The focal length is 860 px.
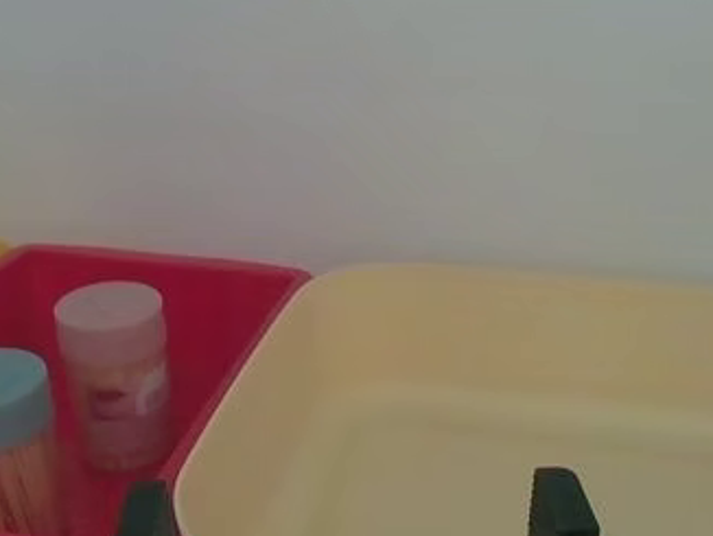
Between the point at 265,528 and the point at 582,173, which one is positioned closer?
the point at 265,528

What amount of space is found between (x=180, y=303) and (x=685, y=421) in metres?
0.265

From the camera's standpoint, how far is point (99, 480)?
0.386 metres

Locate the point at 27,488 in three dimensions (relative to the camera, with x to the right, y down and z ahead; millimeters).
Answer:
(-126, 85, 319)

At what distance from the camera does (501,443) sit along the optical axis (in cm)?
41.8

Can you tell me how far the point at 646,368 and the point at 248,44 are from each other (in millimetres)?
272

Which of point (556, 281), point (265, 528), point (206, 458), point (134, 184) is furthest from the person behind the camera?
point (134, 184)

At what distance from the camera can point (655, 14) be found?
43.7 cm

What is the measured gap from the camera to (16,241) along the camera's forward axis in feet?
1.803

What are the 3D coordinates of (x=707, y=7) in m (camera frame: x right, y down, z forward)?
(0.170, -0.126, 0.430)

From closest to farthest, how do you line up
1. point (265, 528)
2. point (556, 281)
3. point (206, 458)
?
point (206, 458) < point (265, 528) < point (556, 281)

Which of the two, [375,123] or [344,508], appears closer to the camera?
[344,508]

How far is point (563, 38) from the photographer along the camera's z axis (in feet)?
1.478

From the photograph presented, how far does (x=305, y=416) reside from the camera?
0.418m

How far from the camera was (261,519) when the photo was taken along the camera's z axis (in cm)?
35.9

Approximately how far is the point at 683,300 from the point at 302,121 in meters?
0.224

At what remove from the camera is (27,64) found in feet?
1.674

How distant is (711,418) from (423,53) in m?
0.237

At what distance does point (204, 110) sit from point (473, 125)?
0.154 metres

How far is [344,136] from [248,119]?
0.187 ft

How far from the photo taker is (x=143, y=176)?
521mm

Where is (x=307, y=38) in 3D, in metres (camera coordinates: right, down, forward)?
(-0.027, -0.125, 0.476)

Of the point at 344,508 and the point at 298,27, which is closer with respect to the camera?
the point at 344,508
